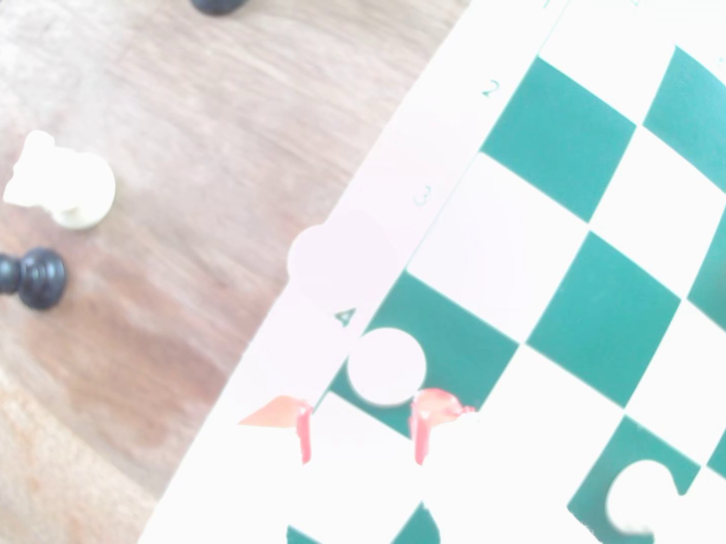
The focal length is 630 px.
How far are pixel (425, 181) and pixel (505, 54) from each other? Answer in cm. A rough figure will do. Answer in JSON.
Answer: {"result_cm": 5}
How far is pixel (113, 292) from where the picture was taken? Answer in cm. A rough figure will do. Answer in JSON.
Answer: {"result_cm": 17}
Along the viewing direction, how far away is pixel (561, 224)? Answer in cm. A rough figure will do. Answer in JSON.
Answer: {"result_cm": 16}
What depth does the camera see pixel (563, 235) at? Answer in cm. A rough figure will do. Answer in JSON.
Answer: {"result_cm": 16}
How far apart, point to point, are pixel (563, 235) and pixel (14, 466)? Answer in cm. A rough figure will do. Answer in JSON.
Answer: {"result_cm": 18}
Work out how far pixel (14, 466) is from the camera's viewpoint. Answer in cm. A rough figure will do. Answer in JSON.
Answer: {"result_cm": 16}
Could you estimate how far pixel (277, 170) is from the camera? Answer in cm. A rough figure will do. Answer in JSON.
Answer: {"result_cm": 17}
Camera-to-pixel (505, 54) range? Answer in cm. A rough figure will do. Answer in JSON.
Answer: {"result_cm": 17}
